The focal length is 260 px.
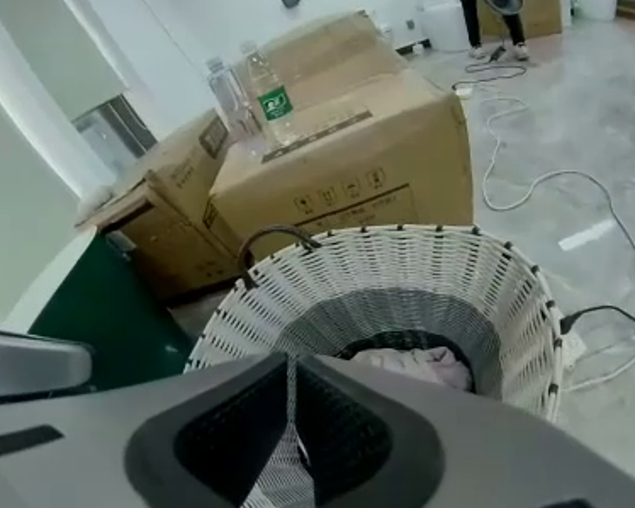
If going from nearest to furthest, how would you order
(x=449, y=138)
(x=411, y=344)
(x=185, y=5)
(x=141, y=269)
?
(x=449, y=138), (x=411, y=344), (x=141, y=269), (x=185, y=5)

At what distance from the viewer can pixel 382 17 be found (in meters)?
1.99

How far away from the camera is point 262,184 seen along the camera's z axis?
1.623 ft

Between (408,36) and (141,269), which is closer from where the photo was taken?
(141,269)

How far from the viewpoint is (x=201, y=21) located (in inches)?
76.35

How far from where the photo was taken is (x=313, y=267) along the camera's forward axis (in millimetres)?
383

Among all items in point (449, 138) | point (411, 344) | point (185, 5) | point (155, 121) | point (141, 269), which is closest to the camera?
point (449, 138)

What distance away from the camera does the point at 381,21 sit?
2.01 meters

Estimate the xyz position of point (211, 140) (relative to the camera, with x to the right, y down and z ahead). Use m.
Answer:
(-0.431, -0.463, 0.931)

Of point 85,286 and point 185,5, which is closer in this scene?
point 85,286

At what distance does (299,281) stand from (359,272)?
0.09m

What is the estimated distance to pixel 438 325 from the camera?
0.44 m

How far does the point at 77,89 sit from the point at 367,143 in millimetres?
1864

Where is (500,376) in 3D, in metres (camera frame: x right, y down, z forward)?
(0.228, 0.155, 0.275)

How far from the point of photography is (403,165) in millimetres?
471

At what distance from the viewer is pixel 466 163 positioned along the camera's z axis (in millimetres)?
473

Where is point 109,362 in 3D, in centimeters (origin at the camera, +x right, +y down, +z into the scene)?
(-48.6, 27.2, 48.2)

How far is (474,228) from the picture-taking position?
0.26 m

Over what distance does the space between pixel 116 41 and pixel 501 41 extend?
3132mm

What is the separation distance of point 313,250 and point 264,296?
4.28 inches

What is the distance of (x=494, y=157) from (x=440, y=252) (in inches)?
33.03

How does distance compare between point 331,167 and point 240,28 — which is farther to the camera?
point 240,28

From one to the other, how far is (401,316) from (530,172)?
764 millimetres
